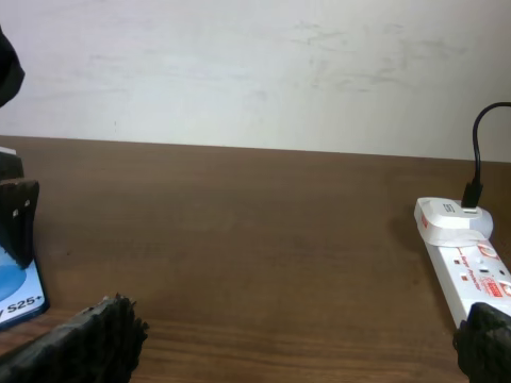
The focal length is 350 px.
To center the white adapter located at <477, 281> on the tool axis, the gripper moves 158 mm right and 133 mm down.
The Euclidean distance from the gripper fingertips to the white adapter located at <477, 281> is 273 mm.
